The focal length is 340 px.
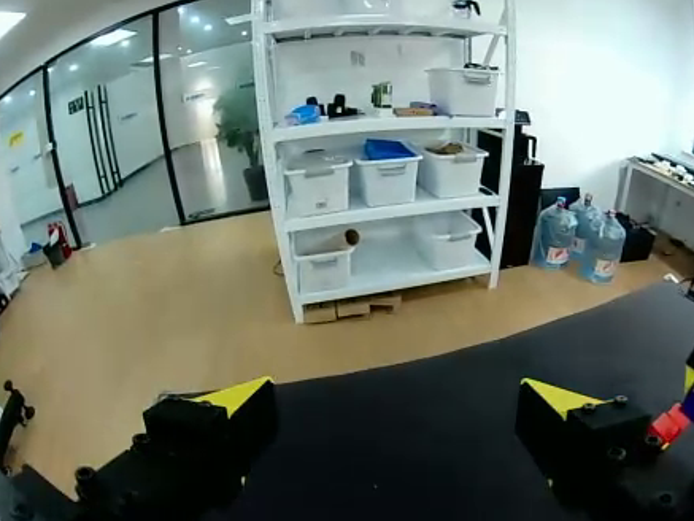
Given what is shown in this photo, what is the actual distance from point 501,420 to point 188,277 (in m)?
2.221

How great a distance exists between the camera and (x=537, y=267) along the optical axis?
189.8 centimetres

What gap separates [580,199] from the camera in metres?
2.007

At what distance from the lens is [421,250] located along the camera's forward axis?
1.845 metres

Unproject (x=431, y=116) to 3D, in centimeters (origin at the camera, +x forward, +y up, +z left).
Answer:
(130.8, 61.9, -34.6)

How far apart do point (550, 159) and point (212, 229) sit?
276.4cm

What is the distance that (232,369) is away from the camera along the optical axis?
4.741ft

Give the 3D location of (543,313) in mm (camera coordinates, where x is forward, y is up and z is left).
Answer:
(1520, -284, -1023)

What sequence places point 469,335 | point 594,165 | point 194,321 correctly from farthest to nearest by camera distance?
1. point 594,165
2. point 194,321
3. point 469,335

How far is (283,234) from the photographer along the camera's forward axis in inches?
58.20

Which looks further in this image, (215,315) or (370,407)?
(215,315)

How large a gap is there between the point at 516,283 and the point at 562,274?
37.0 centimetres

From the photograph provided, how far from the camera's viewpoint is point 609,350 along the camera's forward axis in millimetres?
436

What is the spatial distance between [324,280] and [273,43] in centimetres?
124.4

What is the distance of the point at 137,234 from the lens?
9.616ft

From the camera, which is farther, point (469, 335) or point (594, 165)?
point (594, 165)

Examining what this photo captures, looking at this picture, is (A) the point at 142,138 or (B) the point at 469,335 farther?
(A) the point at 142,138

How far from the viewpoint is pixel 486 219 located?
172.4cm

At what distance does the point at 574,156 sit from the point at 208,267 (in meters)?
2.706

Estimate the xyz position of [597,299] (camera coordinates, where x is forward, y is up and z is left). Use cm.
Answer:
(153.0, -23.1, -143.8)

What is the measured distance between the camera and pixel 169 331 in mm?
1682

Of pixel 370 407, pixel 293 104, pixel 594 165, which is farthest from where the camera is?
pixel 594 165

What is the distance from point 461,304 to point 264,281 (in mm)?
1185
